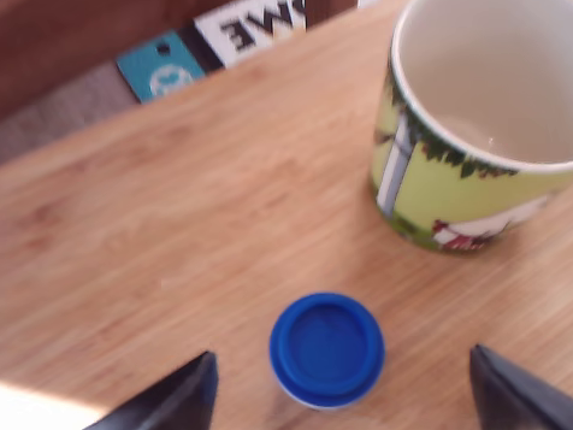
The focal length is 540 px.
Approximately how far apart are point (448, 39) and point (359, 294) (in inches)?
4.16

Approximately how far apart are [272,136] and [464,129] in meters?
0.088

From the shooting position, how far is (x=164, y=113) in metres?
0.255

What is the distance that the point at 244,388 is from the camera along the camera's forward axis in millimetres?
200

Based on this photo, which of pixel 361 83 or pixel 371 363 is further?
pixel 361 83

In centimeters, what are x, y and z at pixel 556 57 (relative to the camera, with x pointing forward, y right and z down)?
(20.1, 10.1, -5.9)

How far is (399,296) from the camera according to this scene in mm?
218

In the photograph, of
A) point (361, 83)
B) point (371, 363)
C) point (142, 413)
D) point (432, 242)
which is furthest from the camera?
point (361, 83)

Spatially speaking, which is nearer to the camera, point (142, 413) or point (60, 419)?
point (142, 413)

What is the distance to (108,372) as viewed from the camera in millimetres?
200

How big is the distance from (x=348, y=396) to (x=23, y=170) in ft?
0.537

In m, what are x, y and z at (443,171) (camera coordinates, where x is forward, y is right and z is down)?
(0.172, 0.050, -0.014)

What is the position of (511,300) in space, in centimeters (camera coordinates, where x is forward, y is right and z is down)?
(21.9, 9.2, 3.5)

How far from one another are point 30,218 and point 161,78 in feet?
2.983

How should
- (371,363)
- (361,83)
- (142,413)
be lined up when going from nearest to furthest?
(142,413), (371,363), (361,83)

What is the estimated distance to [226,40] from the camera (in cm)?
113.1

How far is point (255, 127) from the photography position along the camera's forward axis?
25.4cm

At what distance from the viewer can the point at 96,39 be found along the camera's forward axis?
0.314 meters

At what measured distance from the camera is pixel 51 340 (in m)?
0.205

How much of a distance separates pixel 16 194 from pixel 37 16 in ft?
0.349

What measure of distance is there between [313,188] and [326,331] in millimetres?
75

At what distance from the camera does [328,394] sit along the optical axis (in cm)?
17.8
